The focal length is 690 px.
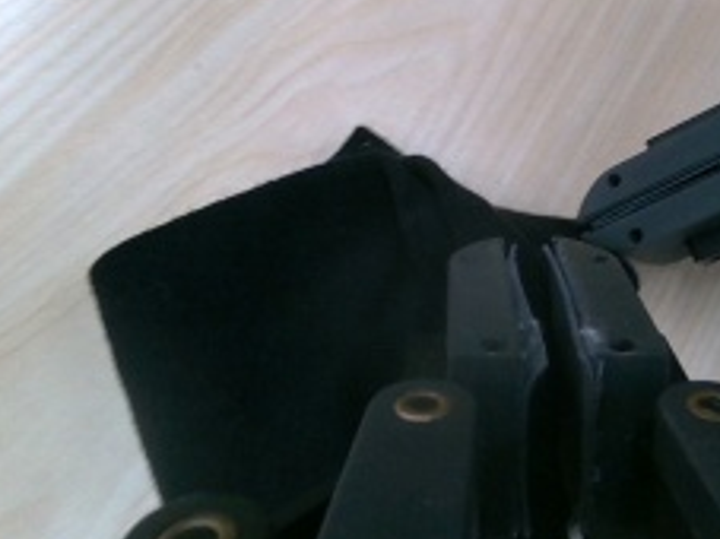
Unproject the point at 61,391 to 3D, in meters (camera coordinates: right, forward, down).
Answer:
(-0.058, 0.146, 0.024)

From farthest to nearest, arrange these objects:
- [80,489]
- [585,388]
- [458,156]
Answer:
1. [458,156]
2. [80,489]
3. [585,388]

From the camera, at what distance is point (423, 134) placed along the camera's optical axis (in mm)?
166

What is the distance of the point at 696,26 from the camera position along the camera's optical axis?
0.18m

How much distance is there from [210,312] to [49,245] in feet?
0.14

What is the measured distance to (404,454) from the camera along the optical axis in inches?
2.54

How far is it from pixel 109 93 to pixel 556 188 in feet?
0.35

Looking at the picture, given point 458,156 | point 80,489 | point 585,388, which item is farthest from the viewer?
point 458,156

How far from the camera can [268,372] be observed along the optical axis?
0.13 meters

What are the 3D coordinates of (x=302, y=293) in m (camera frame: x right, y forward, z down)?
(-0.011, 0.142, 0.005)

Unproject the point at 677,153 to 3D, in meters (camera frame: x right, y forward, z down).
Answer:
(0.062, 0.127, -0.023)

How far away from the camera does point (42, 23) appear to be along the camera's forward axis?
0.18 m

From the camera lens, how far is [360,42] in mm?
176

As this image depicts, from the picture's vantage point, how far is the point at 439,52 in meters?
0.17

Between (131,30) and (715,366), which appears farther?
(131,30)

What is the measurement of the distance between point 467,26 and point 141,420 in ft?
0.40

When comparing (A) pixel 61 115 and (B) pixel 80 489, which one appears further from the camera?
(A) pixel 61 115

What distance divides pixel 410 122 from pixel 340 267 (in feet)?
0.15

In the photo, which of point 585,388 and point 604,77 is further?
point 604,77

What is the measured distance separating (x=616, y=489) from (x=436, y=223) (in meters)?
0.08

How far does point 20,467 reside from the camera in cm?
14.1

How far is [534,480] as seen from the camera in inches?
3.38

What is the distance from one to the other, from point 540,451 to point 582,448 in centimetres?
1.0
